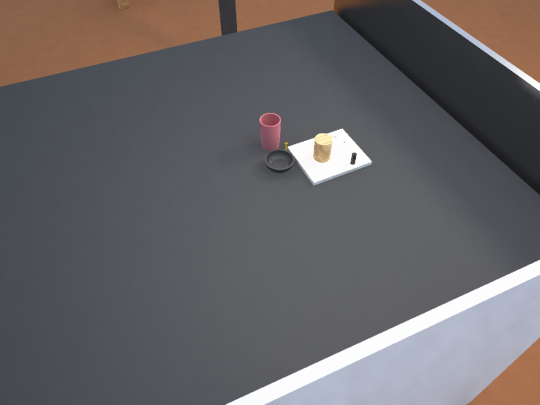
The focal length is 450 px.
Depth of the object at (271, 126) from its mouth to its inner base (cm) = 7.3
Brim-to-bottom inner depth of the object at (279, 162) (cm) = 1.9
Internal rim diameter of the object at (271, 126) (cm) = 4.7
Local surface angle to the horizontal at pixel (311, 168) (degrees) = 0
